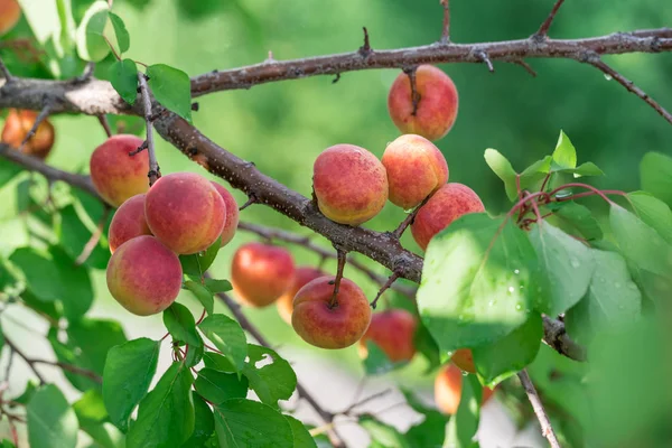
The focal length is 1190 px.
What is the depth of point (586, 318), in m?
0.619
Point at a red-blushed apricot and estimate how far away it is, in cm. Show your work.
Position in the image: (185, 212)
Edge pixels: (157, 180), (213, 242)
Span in pixels = sqrt((213 - 157)**2 + (242 - 180)**2) = 84 px
Actual span ~ 4.7 cm
Distance from the camera = focal length * actual span / span in pixels = 1190 * 4.7 / 84 = 66.6 cm
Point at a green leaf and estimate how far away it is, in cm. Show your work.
Position in the image: (477, 282)
Edge pixels: (445, 350), (507, 221)
Span in pixels = sqrt((507 - 445)**2 + (350 - 221)**2) = 143 px
Actual span ~ 7.3 cm
Distance from the camera = focal length * actual span / span in pixels = 1190 * 7.3 / 143 = 60.7 cm
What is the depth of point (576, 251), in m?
0.622
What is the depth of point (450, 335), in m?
0.599
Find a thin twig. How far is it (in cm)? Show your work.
Position in the image: (149, 130)
Edge pixels: (142, 73), (155, 182)
Span in pixels = sqrt((155 - 142)**2 + (182 - 73)**2) = 110 px
Actual span ~ 6.4 cm
Distance from the camera = focal length * actual span / span in pixels = 1190 * 6.4 / 110 = 69.2 cm
